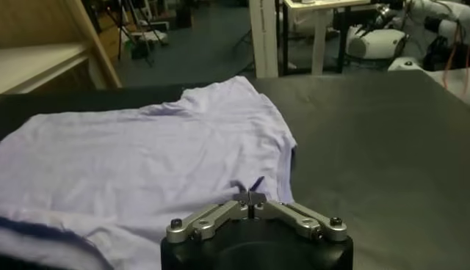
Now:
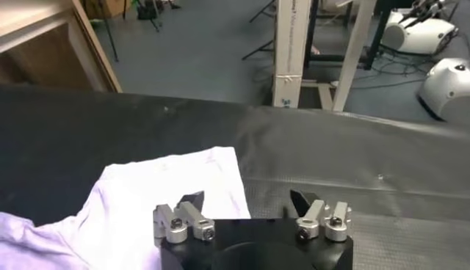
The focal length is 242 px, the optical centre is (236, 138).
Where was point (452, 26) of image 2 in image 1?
[403, 33]
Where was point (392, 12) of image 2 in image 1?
[352, 28]
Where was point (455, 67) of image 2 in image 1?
[405, 64]
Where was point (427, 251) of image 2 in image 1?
[326, 118]
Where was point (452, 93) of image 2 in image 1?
hidden
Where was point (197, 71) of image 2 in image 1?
hidden
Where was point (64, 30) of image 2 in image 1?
[85, 64]
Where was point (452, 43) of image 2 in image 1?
[406, 48]
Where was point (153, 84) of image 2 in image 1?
hidden
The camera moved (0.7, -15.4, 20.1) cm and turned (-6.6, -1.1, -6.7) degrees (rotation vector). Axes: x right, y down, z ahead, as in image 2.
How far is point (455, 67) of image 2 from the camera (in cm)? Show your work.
In image 1: (405, 64)
Lens distortion: small
With the camera's turn undone = (405, 64) rotated by (6.6, 1.1, 6.7) degrees = (428, 53)
Disparity in x = 428 - 455 = -27 px
Pixels from centre = 428 - 236 = 192 px
Depth = (focal length * move right - pixels from centre * move ahead) / disparity = (242 * 0.7 - 192 * 20.1) / (-27) = (169.4 - 3859.2) / (-27) = -3689.8 / (-27) = 136.7 cm
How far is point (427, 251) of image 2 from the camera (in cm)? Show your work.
In image 1: (326, 118)
Lens distortion: small
With the camera's turn undone = (326, 118) rotated by (6.6, 1.1, 6.7) degrees = (336, 101)
Disparity in y = 101 - 251 = -150 px
Pixels from centre = 101 - 138 = -37 px
Depth = (focal length * move down - pixels from centre * move ahead) / disparity = (242 * (-15.4) - (-37) * 20.1) / (-150) = (-3726.8 - (-743.7)) / (-150) = -2983.1 / (-150) = 19.9 cm
